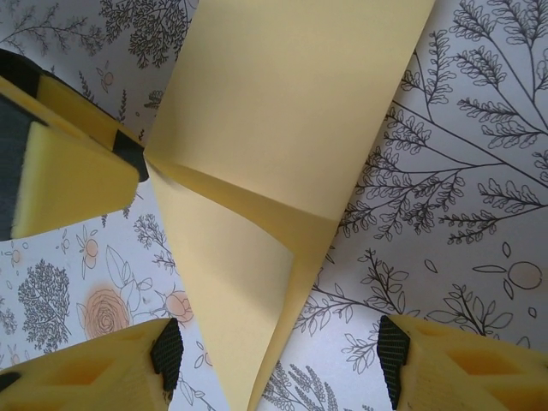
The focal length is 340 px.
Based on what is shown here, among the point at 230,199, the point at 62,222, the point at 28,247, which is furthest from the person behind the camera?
the point at 28,247

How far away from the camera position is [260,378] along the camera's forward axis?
5.75 inches

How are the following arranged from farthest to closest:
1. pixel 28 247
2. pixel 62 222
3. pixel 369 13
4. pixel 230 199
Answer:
pixel 28 247 > pixel 230 199 > pixel 369 13 > pixel 62 222

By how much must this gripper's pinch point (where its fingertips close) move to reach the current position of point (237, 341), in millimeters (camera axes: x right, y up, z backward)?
(-19, -25, -56)

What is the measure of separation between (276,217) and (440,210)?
6.3 cm

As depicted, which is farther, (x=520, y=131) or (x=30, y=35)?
(x=30, y=35)

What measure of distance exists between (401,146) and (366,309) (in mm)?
63

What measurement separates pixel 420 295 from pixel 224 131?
10.6 centimetres

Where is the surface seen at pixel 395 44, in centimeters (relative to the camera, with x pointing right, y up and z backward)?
(4.4, 6.0, -12.3)

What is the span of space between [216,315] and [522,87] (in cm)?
14.8

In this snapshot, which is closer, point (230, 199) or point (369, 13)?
point (369, 13)

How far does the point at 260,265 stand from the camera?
14.3 cm

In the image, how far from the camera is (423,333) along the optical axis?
7.8 cm

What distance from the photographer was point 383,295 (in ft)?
0.414

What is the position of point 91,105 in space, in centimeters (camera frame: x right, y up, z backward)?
(-9.1, 4.9, -16.3)

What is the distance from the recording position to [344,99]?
131 mm

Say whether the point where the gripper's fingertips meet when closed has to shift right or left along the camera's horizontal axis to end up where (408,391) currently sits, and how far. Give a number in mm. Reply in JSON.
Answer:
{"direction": "right", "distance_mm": 29}

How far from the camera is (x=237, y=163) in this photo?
15.0 cm

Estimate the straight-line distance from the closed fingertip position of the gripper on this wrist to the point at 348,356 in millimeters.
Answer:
53

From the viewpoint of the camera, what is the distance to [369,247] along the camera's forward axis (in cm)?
12.9

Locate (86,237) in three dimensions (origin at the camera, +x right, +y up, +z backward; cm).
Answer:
(-11.5, -2.0, -20.1)

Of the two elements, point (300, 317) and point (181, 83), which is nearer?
point (300, 317)

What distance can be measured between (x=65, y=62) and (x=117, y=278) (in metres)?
0.142

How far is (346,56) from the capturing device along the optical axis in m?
0.131

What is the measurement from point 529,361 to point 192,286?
0.132 meters

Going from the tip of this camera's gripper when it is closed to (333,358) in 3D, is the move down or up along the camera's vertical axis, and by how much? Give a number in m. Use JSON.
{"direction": "down", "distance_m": 0.026}

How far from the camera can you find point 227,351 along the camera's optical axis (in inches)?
5.99
